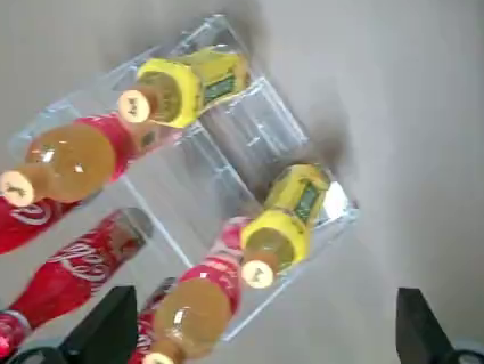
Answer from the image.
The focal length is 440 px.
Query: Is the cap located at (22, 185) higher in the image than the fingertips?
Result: yes
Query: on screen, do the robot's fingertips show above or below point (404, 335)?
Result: above
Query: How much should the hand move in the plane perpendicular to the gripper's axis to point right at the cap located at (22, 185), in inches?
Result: left by 7.7 in, up by 0.1 in
